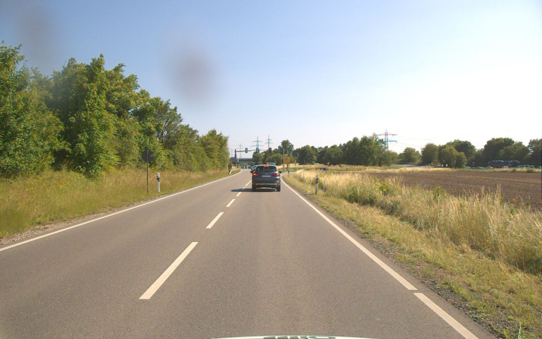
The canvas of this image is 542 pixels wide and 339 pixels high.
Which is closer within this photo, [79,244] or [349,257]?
[349,257]

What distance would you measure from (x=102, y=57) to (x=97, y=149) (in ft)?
15.5

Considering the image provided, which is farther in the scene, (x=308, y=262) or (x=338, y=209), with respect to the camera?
(x=338, y=209)

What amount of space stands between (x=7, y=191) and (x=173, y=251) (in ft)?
34.0

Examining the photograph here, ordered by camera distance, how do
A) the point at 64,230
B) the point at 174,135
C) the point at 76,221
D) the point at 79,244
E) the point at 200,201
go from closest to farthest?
the point at 79,244, the point at 64,230, the point at 76,221, the point at 200,201, the point at 174,135

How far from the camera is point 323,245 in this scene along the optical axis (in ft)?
29.2

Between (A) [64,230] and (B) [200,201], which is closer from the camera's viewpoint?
(A) [64,230]

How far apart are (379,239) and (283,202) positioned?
9.93 meters

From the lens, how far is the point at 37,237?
9.61 m

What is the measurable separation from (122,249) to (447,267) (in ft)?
18.3

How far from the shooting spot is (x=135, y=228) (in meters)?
10.9

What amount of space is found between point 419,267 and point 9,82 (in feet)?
58.3

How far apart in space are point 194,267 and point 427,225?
25.0 feet

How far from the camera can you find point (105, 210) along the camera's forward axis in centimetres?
1564

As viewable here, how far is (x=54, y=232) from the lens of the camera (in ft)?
33.5

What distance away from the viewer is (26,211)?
12818 millimetres

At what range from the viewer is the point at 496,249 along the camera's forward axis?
8584mm

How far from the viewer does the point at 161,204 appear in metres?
17.7

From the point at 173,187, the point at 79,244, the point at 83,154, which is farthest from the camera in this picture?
the point at 173,187

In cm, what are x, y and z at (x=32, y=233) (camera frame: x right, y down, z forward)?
(-553, 145, 1035)

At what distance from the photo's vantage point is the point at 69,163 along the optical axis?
76.8ft

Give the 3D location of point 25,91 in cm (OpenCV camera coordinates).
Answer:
(-1019, -293, 1856)

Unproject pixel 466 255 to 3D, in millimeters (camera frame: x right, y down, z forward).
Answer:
(3470, 1535, 8294)
